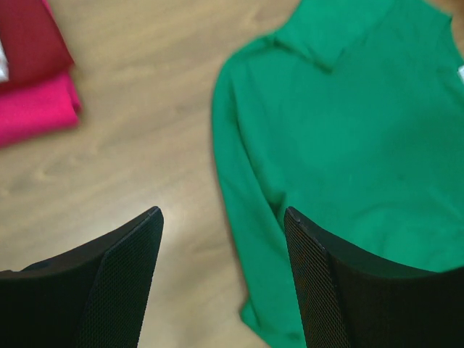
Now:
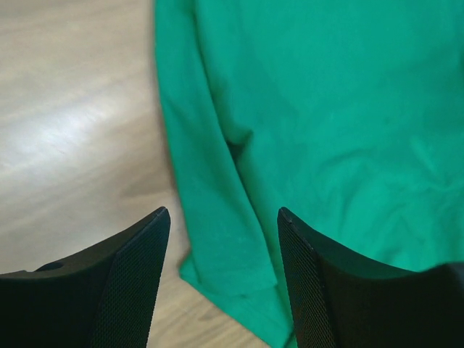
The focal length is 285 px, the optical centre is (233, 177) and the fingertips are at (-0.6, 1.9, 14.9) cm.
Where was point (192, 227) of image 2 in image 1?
[249, 274]
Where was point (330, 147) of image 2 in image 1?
[354, 203]
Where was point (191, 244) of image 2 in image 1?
[248, 289]
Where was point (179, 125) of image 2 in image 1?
[232, 194]
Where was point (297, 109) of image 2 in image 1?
[320, 176]
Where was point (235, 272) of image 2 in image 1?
[288, 312]
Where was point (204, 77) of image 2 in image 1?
[248, 160]
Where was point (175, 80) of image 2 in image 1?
[228, 164]
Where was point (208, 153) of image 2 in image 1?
[255, 212]
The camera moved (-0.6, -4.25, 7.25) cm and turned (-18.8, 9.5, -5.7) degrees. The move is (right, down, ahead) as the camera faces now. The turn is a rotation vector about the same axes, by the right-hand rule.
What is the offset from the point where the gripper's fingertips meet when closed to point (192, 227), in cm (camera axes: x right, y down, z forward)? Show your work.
Match in image 1: (249, 274)
Lens distortion: small
Corrected for the turn = (249, 274) rotated by (18.8, -9.5, 5.7) degrees = (197, 176)
Disparity in y = 176 - 227 = -51 px
Pixels from centre = 176 - 177 = -1 px
Depth = (focal length * move down - pixels from centre * move ahead) / disparity = (285 * (-4.25) - (-1) * 7.25) / (-51) = (-1211.25 - (-7.25)) / (-51) = -1204 / (-51) = 23.6 cm
Right of the camera = (x - centre x) * depth / focal length = (192 - 233) * 23.6 / 285 = -3.4 cm
Down from the camera = (y - centre y) * depth / focal length = (227 - 177) * 23.6 / 285 = 4.1 cm
From the fingertips = (right, down, depth) - fingertips = (-3.4, 4.1, 23.6) - (-0.6, 1.9, 14.9) = (-2.8, 2.2, 8.7) cm
Would closing now pinch that exact spot? no
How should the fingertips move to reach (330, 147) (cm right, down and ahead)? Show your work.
Match in image 1: (354, 203)
Lens distortion: small
Corrected for the turn = (354, 203) rotated by (18.8, -9.5, 5.7) degrees = (304, 119)
Disparity in y = 119 - 147 = -28 px
Pixels from centre = 119 - 177 = -58 px
Depth = (focal length * move down - pixels from centre * move ahead) / disparity = (285 * (-4.25) - (-58) * 7.25) / (-28) = (-1211.25 - (-420.5)) / (-28) = -790.75 / (-28) = 28.2 cm
Right of the camera = (x - centre x) * depth / focal length = (330 - 233) * 28.2 / 285 = 9.6 cm
Down from the camera = (y - centre y) * depth / focal length = (147 - 177) * 28.2 / 285 = -3.0 cm
From the fingertips = (right, down, depth) - fingertips = (9.6, -3.0, 28.2) - (-0.6, 1.9, 14.9) = (10.2, -4.9, 13.3) cm
Would closing now pinch that exact spot? no
